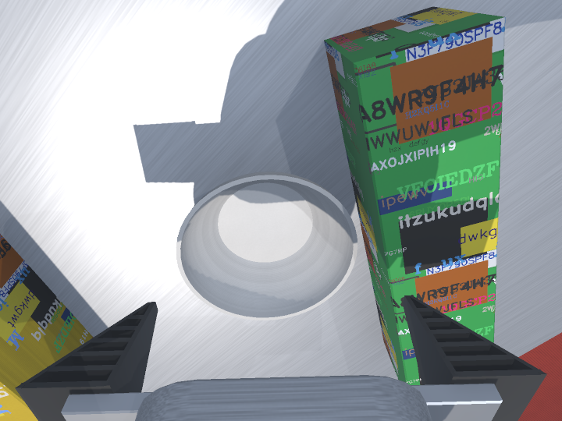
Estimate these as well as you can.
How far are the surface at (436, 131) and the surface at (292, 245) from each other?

about 4.1 inches

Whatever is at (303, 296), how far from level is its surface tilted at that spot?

about 68°

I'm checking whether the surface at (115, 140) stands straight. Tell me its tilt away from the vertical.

about 90°

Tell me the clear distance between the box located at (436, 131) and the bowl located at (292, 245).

about 0.3 inches

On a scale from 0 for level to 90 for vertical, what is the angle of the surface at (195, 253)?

about 61°

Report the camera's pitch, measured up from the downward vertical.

about 31°

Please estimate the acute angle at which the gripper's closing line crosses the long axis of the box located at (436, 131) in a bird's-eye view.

about 76°

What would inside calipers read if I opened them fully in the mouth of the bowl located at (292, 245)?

about 3.2 inches

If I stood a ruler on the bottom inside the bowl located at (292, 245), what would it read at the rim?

about 1.1 inches

